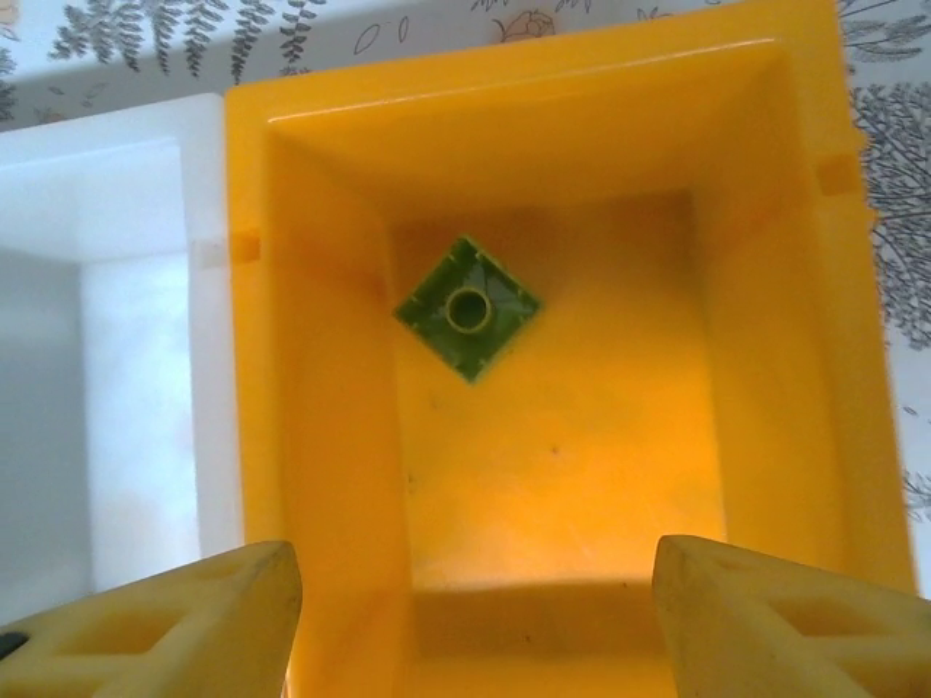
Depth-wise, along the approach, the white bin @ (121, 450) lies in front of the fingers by 102 mm.
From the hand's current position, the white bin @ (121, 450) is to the left.
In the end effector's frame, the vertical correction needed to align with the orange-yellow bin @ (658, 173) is 49 mm up.
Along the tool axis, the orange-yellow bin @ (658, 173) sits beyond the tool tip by 94 mm.
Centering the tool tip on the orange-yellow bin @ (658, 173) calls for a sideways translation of 52 mm to the right.
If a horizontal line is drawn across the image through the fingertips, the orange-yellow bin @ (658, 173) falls above it.
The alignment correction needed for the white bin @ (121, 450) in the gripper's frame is 127 mm to the left and 49 mm down.
